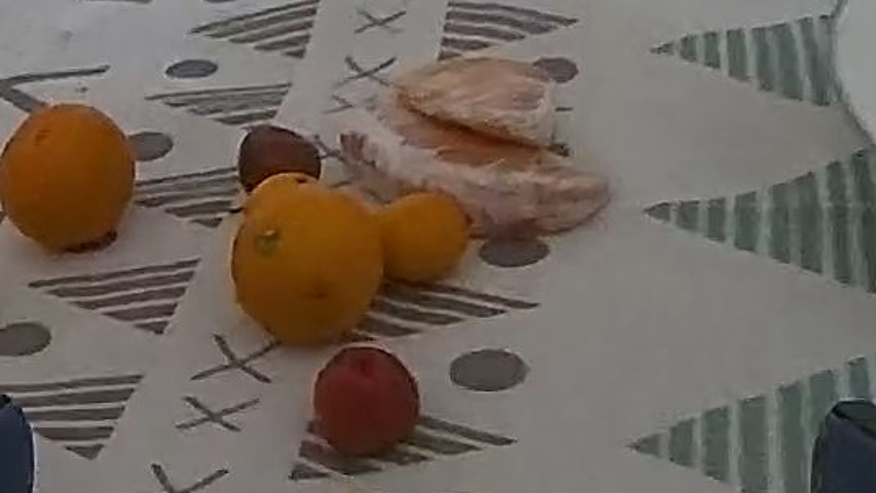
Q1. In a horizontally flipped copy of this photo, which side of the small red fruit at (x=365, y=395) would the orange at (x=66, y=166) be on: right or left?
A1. right

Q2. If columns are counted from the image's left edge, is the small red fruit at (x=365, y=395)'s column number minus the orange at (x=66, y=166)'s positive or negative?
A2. positive

